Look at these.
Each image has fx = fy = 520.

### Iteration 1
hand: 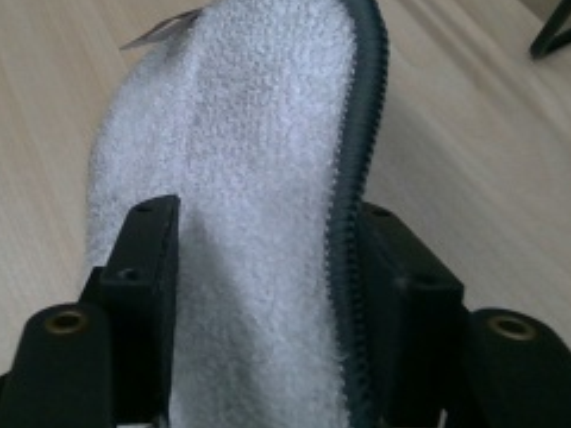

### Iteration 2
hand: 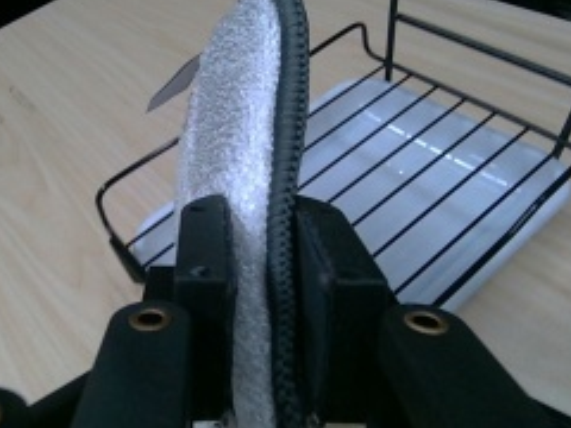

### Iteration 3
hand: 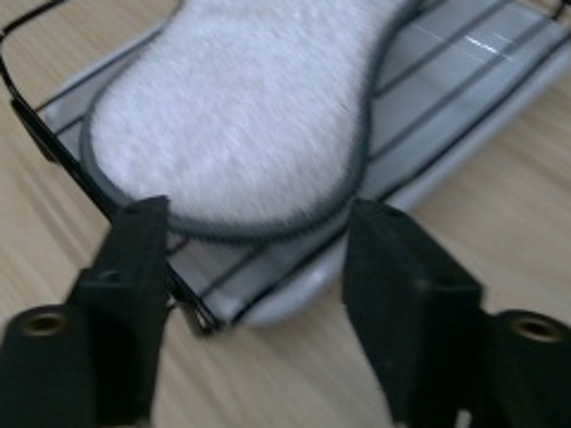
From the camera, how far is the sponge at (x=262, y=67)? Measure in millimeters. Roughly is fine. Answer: Its depth is about 170 mm.
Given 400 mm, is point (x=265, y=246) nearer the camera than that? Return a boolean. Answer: True
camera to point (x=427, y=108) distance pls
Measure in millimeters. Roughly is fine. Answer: It's roughly 220 mm from the lens.
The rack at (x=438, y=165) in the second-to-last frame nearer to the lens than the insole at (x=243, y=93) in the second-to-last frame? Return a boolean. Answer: False
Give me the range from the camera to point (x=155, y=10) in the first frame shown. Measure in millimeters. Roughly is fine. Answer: I'd say 187 mm.
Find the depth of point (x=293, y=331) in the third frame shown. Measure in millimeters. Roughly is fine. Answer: 180 mm.
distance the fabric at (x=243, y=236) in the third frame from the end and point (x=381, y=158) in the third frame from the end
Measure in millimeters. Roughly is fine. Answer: Close to 76 mm.
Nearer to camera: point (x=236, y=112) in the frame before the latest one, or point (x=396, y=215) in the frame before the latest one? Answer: The nearer one is point (x=236, y=112) in the frame before the latest one.
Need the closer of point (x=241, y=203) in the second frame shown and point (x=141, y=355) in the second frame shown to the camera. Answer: Point (x=141, y=355) in the second frame shown is nearer.
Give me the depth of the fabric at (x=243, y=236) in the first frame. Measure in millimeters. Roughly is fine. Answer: Close to 101 mm.
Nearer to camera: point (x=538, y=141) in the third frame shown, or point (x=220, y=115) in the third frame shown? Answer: It looks like point (x=220, y=115) in the third frame shown is nearer.
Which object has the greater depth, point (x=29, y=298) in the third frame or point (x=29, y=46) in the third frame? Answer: Point (x=29, y=46) in the third frame sits farther back.
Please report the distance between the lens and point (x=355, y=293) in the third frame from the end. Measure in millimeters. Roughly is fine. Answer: Around 90 mm.
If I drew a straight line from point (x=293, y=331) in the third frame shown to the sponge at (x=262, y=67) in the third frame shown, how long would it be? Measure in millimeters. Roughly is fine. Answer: Just about 90 mm.
